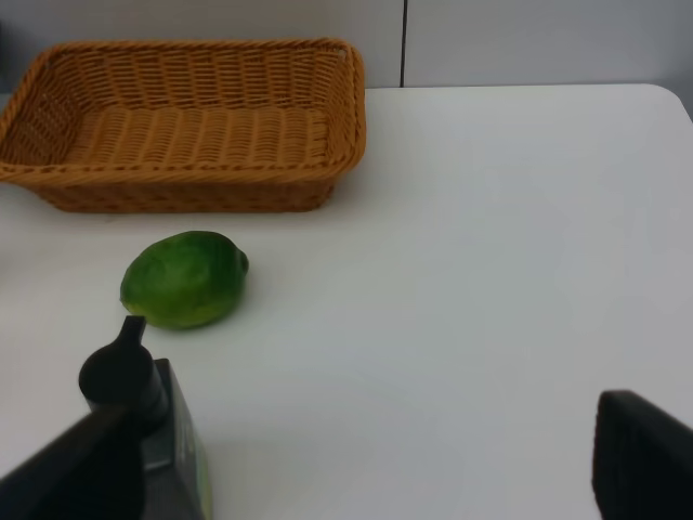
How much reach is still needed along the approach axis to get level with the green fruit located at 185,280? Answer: Close to 30.7 cm.
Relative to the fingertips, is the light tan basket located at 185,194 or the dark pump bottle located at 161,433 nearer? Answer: The dark pump bottle sits closer.
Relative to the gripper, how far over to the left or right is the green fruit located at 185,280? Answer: Something like 10.3 cm to the left.
